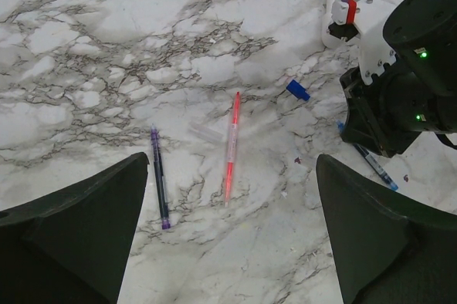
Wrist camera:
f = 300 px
- Suppose someone mistakenly exchanged the positions of the pink-red pen at [233, 130] and the blue pen at [390, 180]. Would the pink-red pen at [233, 130] end up on the left or right of the blue pen at [390, 180] from this camera's view?
= right
- To measure how far the blue cap at [293, 87] is from the gripper, holding the tape's zero end at the blue cap at [293, 87], which way would the tape run as seen from the camera, left or right?
= left
- Panning a tight window horizontally from the blue pen at [390, 180] toward the blue cap at [293, 87]: is that a pan to the left or right?
= left
- With a dark bar growing down from the image's top, would the blue cap at [293, 87] stay uncovered longer than the blue pen at [390, 180]?
= no
